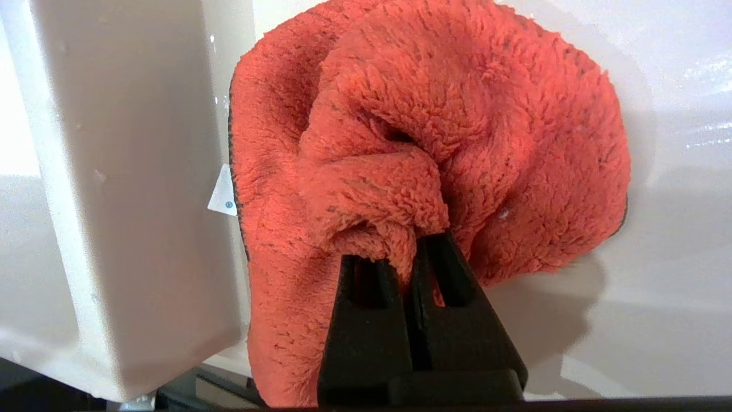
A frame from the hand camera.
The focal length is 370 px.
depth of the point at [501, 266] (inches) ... 5
